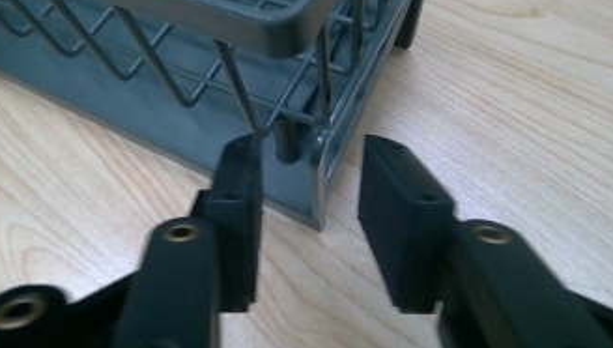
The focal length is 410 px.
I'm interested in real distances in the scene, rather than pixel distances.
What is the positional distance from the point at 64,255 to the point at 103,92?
0.069 meters

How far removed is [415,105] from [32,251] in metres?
0.166

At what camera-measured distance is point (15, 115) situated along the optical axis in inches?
7.24

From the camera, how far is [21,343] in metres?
0.051

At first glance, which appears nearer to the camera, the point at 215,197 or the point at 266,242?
the point at 215,197

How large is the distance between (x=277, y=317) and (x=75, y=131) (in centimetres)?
12.2

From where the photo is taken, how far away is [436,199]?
75 millimetres

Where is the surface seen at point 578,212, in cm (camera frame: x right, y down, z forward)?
(9.5, 1.3, 14.8)

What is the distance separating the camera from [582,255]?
14.3 centimetres

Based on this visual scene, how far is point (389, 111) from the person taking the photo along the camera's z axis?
170mm

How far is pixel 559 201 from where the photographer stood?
15.0 centimetres

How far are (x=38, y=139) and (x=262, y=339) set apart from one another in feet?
0.443

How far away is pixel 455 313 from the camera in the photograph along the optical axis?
0.246 ft

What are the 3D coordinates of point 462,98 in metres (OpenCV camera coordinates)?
(0.064, -0.031, 0.170)

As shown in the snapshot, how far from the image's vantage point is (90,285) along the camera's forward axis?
0.489ft

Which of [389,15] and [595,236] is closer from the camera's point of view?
[389,15]

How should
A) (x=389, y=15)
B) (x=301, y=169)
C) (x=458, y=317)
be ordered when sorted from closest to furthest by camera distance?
(x=458, y=317)
(x=389, y=15)
(x=301, y=169)

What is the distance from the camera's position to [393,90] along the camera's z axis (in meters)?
0.174

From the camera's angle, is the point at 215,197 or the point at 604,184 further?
the point at 604,184

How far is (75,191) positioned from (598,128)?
210mm

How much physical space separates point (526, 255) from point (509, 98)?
11.9 centimetres

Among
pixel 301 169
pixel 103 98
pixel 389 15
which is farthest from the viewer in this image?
pixel 103 98

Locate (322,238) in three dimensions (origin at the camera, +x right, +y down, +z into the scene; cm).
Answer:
(0.5, 2.3, 15.1)
